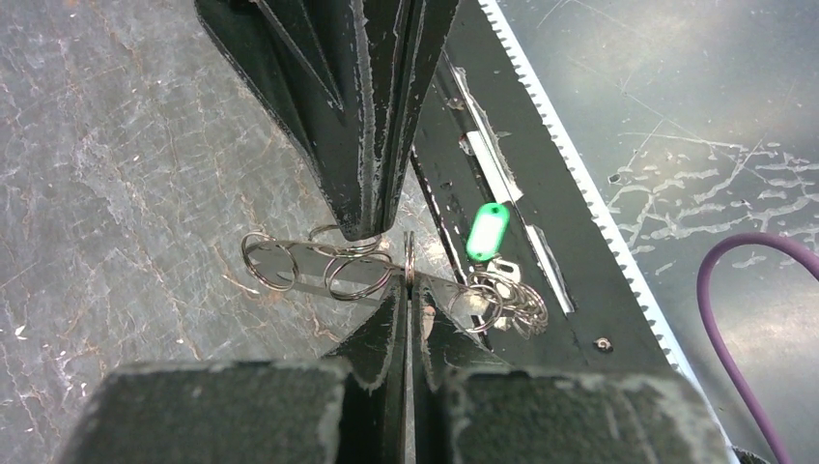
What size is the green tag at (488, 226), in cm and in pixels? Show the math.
True span ≈ 4.8 cm
Opposite edges: (477, 260), (497, 203)
Span in pixels = √((497 - 477)² + (260 - 203)²) = 60 px
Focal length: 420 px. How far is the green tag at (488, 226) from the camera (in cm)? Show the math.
Distance from the camera = focal length · true span / span in pixels = 420 · 4.8 / 60 = 33.6 cm
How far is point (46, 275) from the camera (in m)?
0.331
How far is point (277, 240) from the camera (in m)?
0.329
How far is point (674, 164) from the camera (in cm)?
33.6
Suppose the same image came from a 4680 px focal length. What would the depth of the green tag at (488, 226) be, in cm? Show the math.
Distance from the camera = focal length · true span / span in pixels = 4680 · 4.8 / 60 = 374.4 cm
